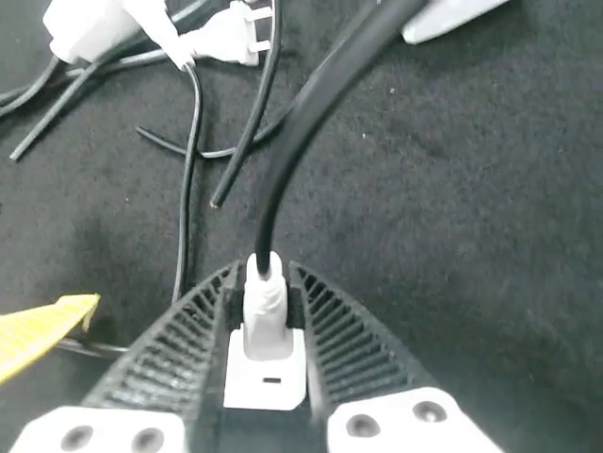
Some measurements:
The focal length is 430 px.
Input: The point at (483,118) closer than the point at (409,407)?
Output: No.
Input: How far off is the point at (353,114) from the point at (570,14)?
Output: 9 centimetres.
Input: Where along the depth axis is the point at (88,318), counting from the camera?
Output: 17 centimetres.
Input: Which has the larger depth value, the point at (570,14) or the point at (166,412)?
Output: The point at (570,14).
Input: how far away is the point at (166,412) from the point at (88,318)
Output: 11 centimetres.
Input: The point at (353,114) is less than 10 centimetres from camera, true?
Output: No.
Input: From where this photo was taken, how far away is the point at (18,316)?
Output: 15 centimetres.
